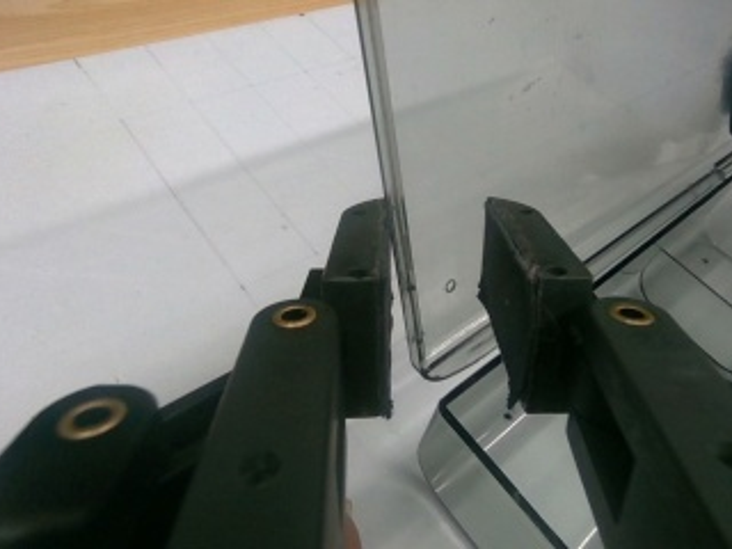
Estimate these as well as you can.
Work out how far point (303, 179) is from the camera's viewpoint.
The depth is 21.4 centimeters.
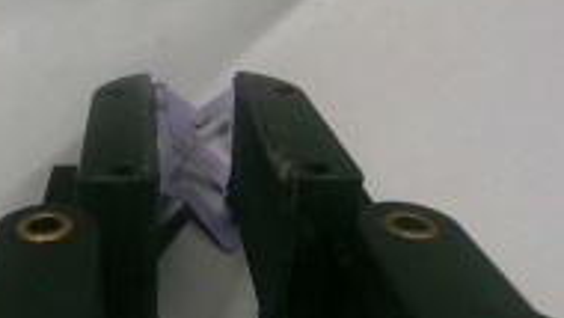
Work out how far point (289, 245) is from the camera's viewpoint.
The depth is 7.7 centimeters.
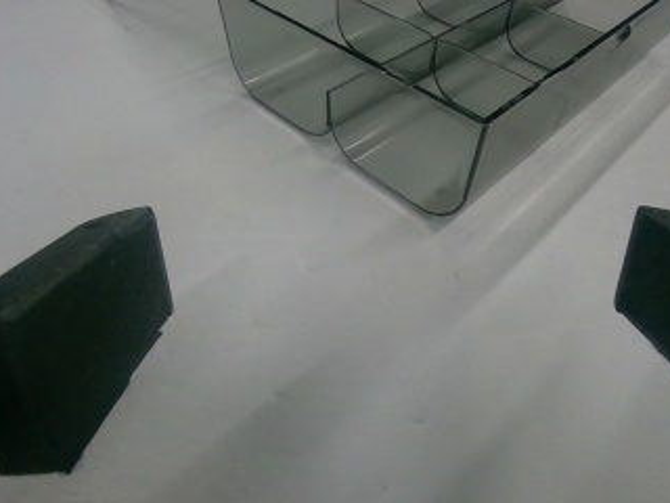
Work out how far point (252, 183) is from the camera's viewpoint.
The depth is 17.0 centimeters.
